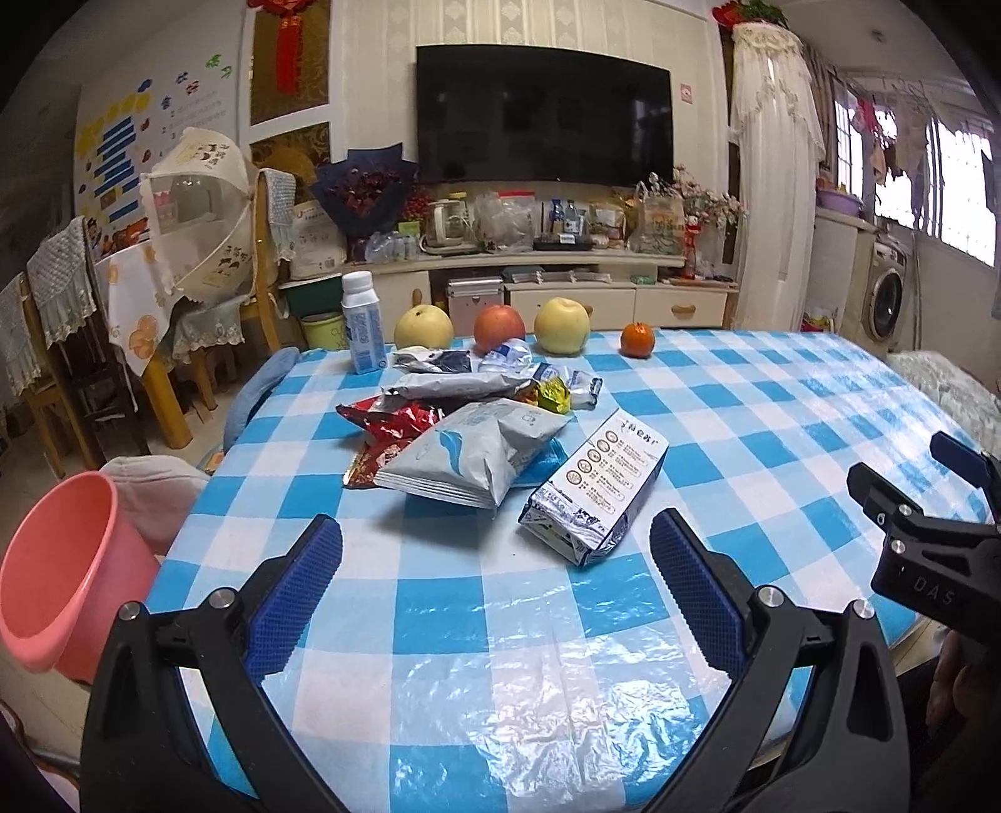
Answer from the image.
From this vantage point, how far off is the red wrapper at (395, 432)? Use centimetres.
33.0cm
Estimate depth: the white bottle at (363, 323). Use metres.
0.473m
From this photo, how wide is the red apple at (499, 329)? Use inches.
2.8in
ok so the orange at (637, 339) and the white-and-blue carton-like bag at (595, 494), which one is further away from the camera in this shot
the orange
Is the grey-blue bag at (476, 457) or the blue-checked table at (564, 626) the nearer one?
the blue-checked table
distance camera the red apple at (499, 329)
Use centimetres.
50.8cm
